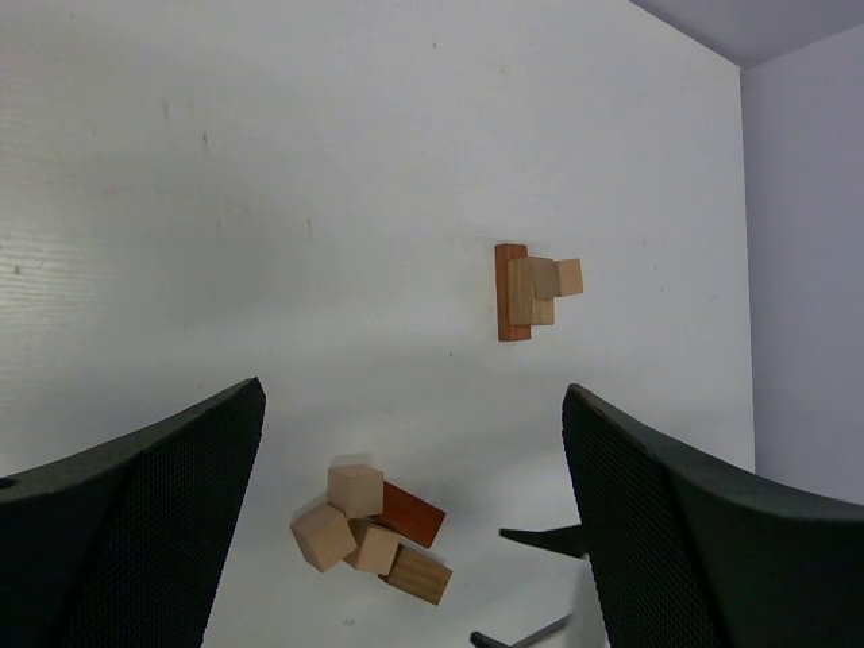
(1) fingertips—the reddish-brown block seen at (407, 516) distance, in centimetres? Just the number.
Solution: 28.5
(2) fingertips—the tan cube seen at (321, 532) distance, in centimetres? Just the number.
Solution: 24.8
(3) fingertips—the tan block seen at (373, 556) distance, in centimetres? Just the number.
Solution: 27.3
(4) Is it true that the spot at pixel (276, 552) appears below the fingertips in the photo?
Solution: yes
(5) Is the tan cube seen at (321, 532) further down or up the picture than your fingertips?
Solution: down
